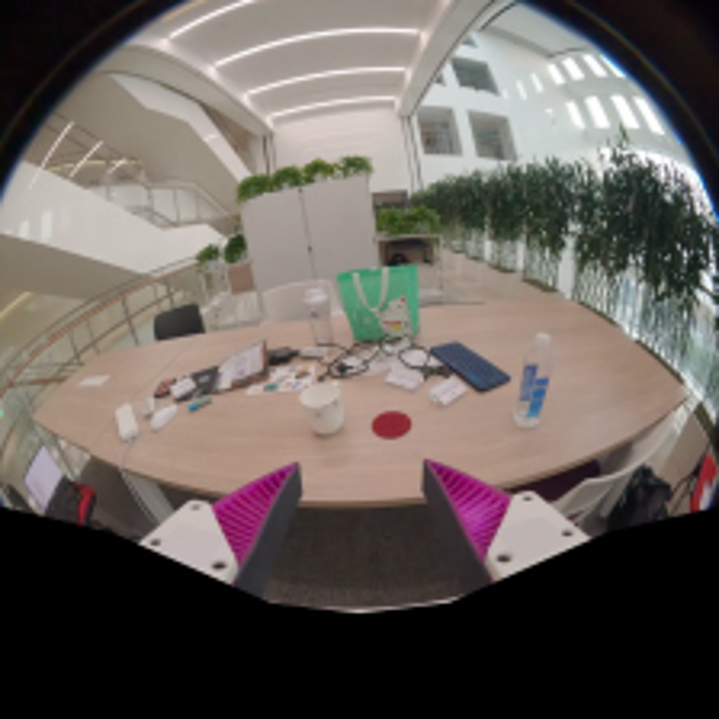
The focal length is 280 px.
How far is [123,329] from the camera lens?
3.00m

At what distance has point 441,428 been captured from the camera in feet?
1.91

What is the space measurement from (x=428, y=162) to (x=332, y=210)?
494.5cm

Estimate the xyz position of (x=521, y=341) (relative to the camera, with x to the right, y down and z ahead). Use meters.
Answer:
(0.567, -0.055, 0.877)

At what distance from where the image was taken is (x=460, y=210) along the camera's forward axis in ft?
12.92

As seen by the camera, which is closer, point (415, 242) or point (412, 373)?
point (412, 373)

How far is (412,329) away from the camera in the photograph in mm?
1005

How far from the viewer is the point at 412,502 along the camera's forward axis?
1.444 ft

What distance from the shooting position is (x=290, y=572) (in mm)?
950

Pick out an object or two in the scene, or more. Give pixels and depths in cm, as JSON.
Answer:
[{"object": "large pale wooden table", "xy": [483, 450], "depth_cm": 50.2}]

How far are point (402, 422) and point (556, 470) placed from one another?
0.36 metres

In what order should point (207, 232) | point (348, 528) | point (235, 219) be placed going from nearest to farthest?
1. point (348, 528)
2. point (207, 232)
3. point (235, 219)

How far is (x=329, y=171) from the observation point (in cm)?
278.3

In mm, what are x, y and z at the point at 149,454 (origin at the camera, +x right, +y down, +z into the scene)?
(-582, 266, 566)

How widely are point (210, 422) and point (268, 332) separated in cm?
65.5

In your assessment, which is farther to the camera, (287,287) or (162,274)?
(162,274)

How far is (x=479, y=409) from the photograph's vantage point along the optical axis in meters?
0.62

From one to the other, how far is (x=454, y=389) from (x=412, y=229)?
9.218 ft
